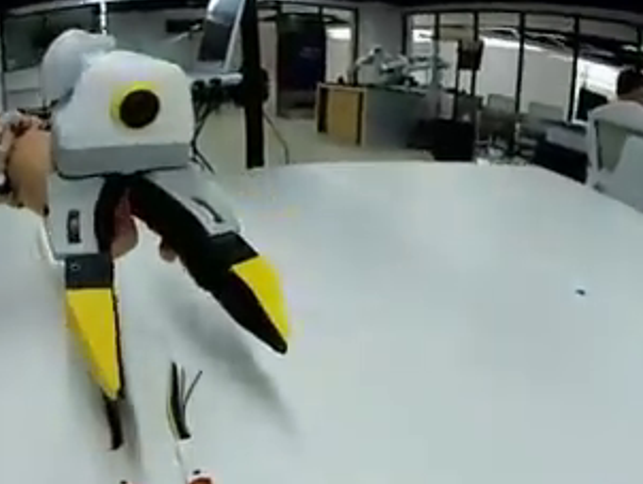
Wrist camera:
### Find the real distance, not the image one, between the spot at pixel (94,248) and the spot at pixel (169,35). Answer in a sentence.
I'd say 653.7 centimeters.

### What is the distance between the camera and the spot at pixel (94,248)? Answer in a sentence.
It's about 19.1 centimeters away.

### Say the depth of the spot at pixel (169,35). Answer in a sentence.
The spot at pixel (169,35) sits about 568.1 centimeters away.

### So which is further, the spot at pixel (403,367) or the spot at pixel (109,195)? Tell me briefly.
Looks like the spot at pixel (403,367).

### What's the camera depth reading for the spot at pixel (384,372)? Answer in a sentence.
I'd say 26.0 centimeters.

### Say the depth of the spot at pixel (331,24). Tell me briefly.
613.3 centimeters.

